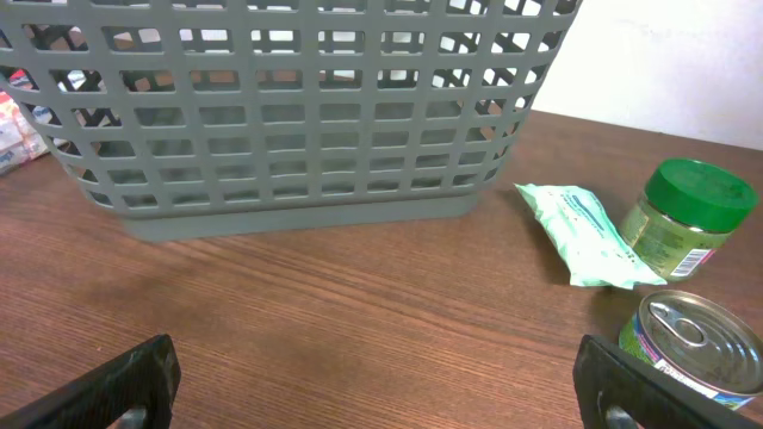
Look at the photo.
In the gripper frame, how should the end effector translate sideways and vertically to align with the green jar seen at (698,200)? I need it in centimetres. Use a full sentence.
It's 23.1 cm to the right and 3.6 cm down in the gripper's frame.

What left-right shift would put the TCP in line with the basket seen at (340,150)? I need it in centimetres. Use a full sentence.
The sideways correction needed to align the end effector with the basket seen at (340,150) is 2.8 cm to the left.

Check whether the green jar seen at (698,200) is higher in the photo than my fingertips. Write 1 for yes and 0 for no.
1.

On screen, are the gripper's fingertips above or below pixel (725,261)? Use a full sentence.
In the picture, the gripper's fingertips are below pixel (725,261).

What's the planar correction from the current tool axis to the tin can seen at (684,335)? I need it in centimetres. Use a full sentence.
Move the gripper 19.8 cm to the right and 10.4 cm down.

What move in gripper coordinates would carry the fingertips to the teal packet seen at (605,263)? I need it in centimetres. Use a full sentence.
Go 17.6 cm to the right, 8.9 cm down and 18.6 cm forward.

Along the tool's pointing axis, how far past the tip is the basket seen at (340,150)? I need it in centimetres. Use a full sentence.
For the fingertips to be even with the basket seen at (340,150), the arm must advance 19.9 cm.

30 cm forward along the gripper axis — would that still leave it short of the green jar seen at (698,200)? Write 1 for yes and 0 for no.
0

